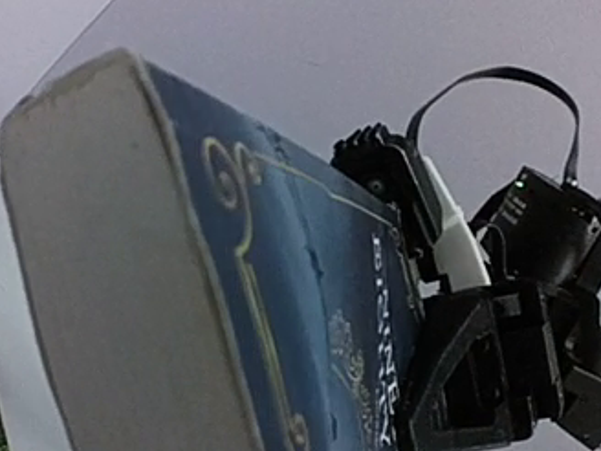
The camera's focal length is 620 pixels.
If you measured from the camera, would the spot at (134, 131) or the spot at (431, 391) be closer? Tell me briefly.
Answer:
Looks like the spot at (134, 131).
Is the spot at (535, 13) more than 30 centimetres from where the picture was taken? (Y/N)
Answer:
Y
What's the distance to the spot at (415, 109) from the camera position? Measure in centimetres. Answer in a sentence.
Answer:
That's 64.6 centimetres.
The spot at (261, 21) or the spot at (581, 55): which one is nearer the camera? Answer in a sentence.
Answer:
Pretty sure it's the spot at (581, 55).
